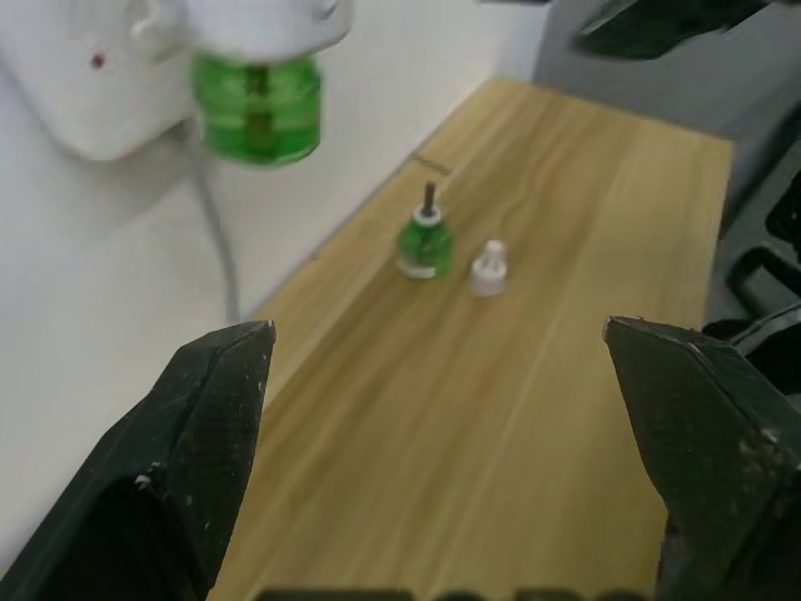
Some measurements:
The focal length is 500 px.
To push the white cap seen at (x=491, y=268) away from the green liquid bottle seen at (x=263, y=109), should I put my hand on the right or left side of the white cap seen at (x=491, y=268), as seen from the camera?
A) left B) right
A
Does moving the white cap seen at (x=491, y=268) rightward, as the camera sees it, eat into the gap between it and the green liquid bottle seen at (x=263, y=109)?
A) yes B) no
B
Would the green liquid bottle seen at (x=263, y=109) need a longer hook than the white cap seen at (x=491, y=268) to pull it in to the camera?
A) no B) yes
A
